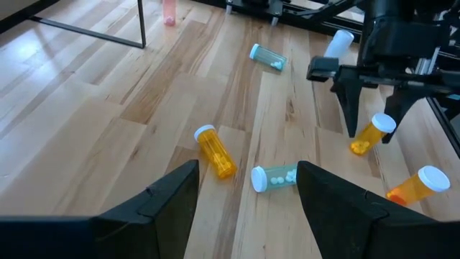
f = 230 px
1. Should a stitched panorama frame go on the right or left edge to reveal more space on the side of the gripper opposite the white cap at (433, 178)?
left
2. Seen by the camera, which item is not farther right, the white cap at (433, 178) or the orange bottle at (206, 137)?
the orange bottle
